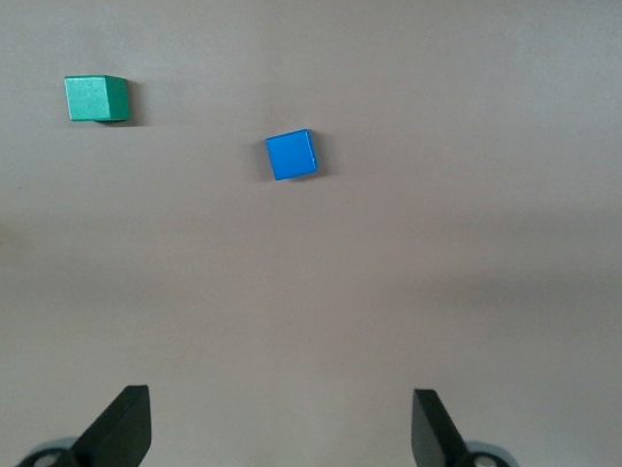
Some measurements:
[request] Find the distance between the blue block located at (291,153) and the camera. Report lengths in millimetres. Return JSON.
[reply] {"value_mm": 513}
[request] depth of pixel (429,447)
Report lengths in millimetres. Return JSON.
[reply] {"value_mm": 125}
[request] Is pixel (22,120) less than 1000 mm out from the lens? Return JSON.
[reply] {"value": true}
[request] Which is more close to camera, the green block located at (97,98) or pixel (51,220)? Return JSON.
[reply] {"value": "green block located at (97,98)"}
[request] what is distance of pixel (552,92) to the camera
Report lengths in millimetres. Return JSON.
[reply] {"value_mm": 526}
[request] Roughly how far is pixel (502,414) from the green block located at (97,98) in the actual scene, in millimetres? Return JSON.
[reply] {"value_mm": 675}
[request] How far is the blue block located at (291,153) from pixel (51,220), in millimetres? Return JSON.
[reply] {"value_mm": 344}
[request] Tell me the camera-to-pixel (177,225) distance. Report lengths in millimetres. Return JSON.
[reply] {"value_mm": 590}
